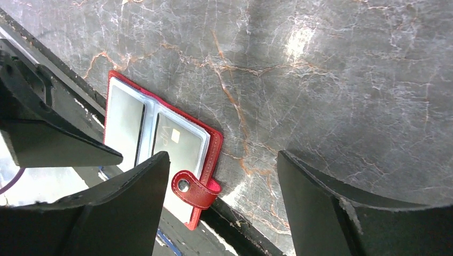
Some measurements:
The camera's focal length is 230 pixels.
Compared with the jaws, the red wallet is off to the left.
